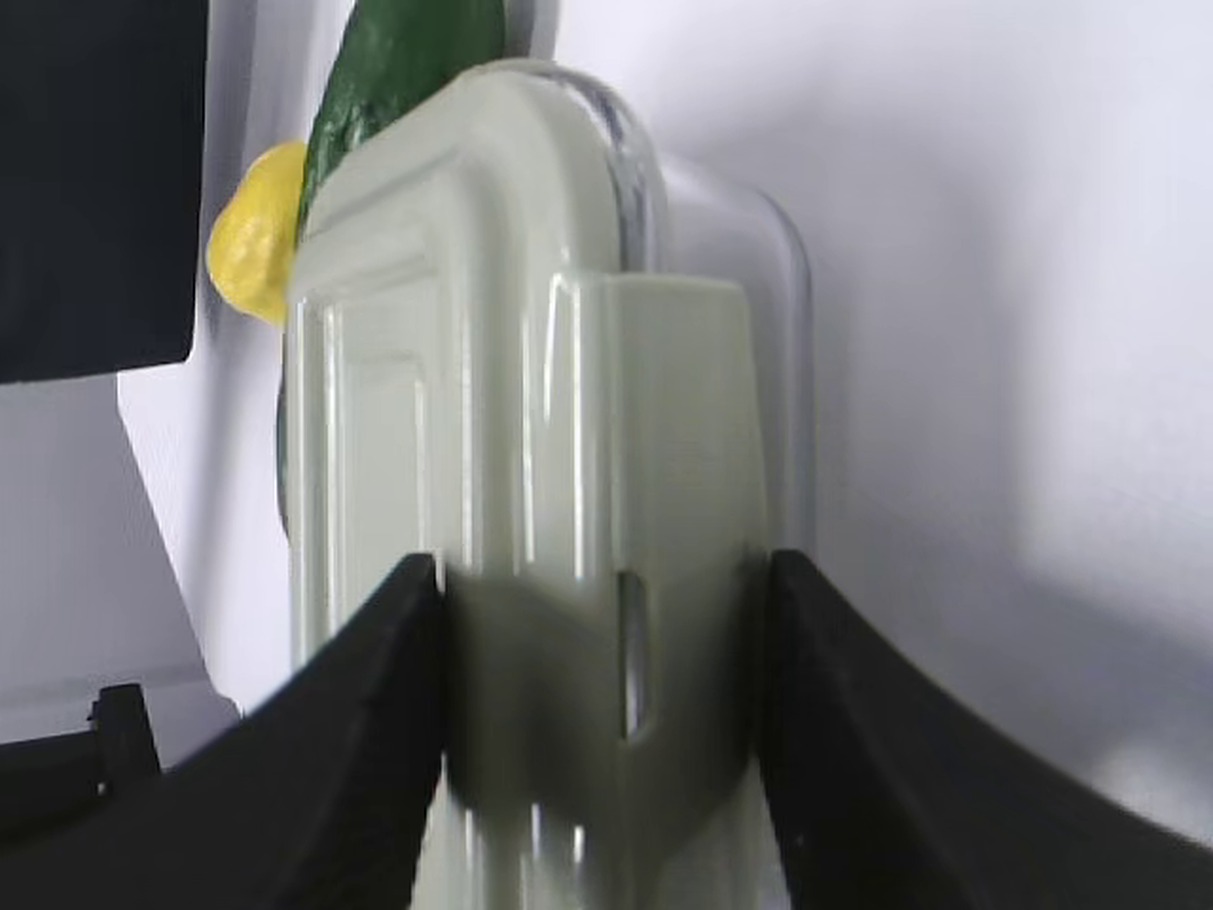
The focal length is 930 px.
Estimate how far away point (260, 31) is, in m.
0.388
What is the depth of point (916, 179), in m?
0.131
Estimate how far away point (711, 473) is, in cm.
10.1
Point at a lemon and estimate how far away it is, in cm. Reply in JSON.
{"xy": [251, 251], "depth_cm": 28.5}
